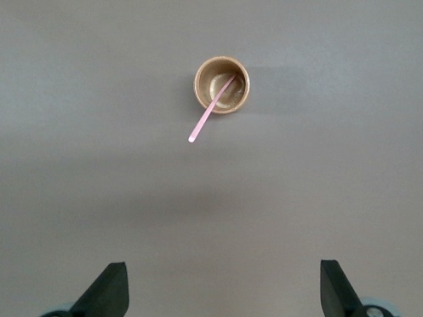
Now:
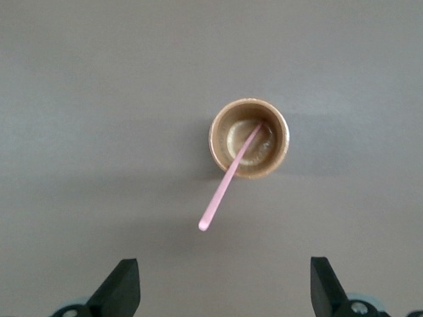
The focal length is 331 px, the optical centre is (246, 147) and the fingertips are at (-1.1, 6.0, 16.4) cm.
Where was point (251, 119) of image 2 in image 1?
[227, 73]
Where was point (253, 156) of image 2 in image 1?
[229, 101]
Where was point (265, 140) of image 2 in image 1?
[238, 88]
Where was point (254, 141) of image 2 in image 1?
[229, 89]
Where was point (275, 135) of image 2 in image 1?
[244, 84]
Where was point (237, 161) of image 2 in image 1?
[214, 102]
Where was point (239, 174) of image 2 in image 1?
[215, 110]
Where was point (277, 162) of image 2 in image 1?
[242, 101]
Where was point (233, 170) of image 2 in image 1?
[211, 108]
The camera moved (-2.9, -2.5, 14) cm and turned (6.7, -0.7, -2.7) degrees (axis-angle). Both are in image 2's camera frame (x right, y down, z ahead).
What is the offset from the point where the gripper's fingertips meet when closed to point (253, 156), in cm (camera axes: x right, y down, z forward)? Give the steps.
Same point in image 1: (229, 101)
Lens distortion: small
With the camera's turn undone = (229, 101) rotated by (-6.7, 0.7, 2.7) degrees = (234, 139)
Disparity in x = 234 − 253 = -19 px
Pixels from centre = 234 − 246 = -12 px
Depth = (focal length × move right − pixels from centre × move ahead) / disparity = (331 × (-2.9) − (-12) × 14) / (-19) = (-959.9 − (-168)) / (-19) = -791.9 / (-19) = 41.7 cm
Right of the camera = (x − centre x) × depth / focal length = (253 − 246) × 41.7 / 331 = 0.9 cm
Down from the camera = (y − centre y) × depth / focal length = (156 − 147) × 41.7 / 331 = 1.1 cm
Offset = (right, down, depth) − fingertips = (0.9, 1.1, 41.7) − (-1.1, 6.0, 16.4) = (2.0, -4.9, 25.3) cm
Would the fingertips close on that exact spot? no
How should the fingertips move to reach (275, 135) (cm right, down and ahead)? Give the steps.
Same point in image 1: (244, 84)
Lens distortion: small
With the camera's turn undone = (244, 84) rotated by (-6.7, 0.7, 2.7) degrees = (250, 123)
Disparity in x = 250 − 275 = -25 px
Pixels from centre = 250 − 246 = 4 px
Depth = (focal length × move right − pixels from centre × move ahead) / disparity = (331 × (-2.9) − 4 × 14) / (-25) = (-959.9 − 56) / (-25) = -1015.9 / (-25) = 40.6 cm
Right of the camera = (x − centre x) × depth / focal length = (275 − 246) × 40.6 / 331 = 3.6 cm
Down from the camera = (y − centre y) × depth / focal length = (135 − 147) × 40.6 / 331 = -1.5 cm
Offset = (right, down, depth) − fingertips = (3.6, -1.5, 40.6) − (-1.1, 6.0, 16.4) = (4.7, -7.5, 24.2) cm
Would the fingertips close on that exact spot? no
